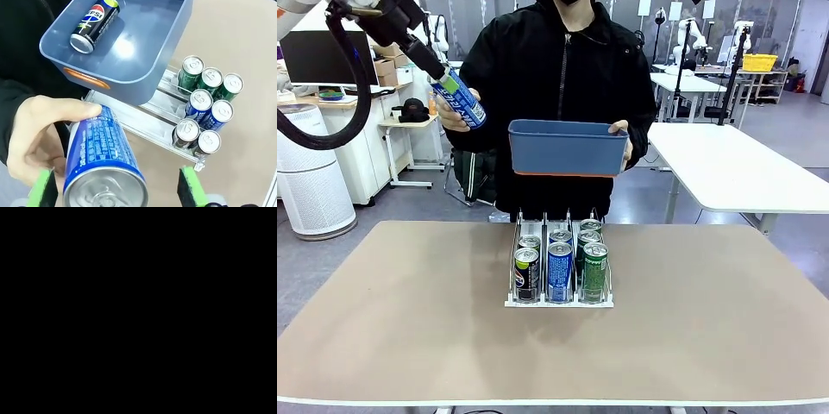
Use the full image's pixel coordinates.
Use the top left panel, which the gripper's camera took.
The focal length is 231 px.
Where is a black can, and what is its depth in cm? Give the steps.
Location: (94, 24)
Endpoints: (84, 17), (104, 30)
Span in the image = √((104 - 84)² + (30 - 17)²) = 24 px
True span ≈ 4.5 cm
Depth = focal length · true span / span in the image = 231 · 4.5 / 24 = 43.3 cm
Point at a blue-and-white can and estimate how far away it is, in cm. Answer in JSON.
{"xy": [101, 164], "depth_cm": 14.4}
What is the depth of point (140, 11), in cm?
46.0
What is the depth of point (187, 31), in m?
0.723
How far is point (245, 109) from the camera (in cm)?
60.8
